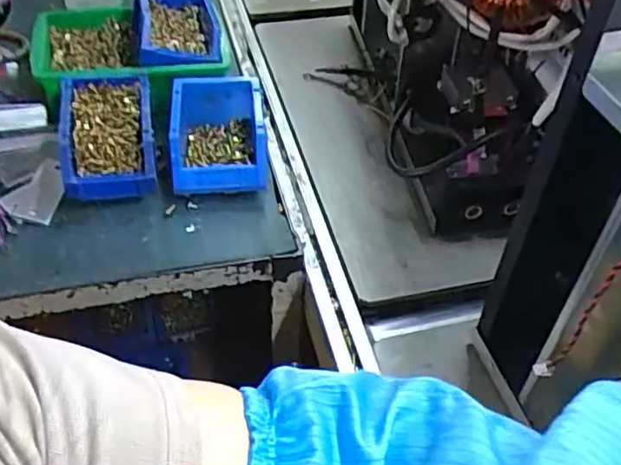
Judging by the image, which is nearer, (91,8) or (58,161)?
(58,161)

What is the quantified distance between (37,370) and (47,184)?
55.2 cm

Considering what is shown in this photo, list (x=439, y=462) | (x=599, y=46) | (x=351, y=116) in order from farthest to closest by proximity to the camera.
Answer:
(x=351, y=116)
(x=599, y=46)
(x=439, y=462)

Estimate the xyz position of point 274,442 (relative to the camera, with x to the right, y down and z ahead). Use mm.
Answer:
(-14, 84, 257)

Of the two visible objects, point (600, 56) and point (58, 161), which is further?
point (58, 161)

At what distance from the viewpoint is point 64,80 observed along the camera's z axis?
749mm

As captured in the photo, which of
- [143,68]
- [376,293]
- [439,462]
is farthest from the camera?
[143,68]

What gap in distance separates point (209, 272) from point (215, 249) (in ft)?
0.097

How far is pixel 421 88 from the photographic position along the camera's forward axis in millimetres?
844

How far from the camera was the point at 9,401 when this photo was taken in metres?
0.213

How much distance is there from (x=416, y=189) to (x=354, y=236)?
3.76 inches

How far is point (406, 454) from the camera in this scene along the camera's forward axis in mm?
261

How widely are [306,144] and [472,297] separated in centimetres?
31.4

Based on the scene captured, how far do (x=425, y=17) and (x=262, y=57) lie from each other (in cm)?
29.7

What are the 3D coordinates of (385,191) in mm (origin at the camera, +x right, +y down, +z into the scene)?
(94, -52, 808)

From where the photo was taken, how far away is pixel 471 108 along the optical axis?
75.3cm

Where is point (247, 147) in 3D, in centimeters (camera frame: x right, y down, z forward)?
(-7.5, -10.2, 76.8)

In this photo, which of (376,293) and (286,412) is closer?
(286,412)

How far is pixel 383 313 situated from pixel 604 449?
469mm

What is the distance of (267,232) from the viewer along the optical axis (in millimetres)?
713

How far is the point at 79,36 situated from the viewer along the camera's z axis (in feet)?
2.852

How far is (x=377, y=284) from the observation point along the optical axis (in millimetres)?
703

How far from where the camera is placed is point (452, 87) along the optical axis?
2.562ft
